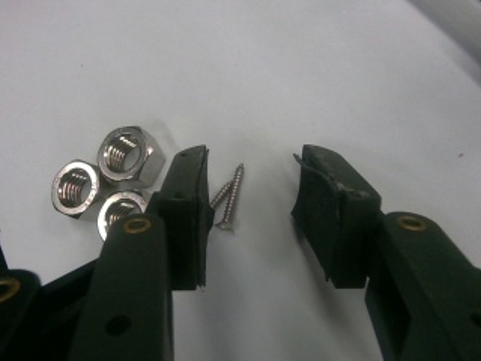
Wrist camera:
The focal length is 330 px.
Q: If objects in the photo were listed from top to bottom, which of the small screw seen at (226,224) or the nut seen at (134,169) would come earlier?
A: the nut
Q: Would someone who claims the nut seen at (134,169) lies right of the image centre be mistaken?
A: yes
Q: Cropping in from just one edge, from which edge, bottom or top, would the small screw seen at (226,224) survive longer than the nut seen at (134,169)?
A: top
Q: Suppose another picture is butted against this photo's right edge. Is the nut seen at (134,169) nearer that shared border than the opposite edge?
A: no
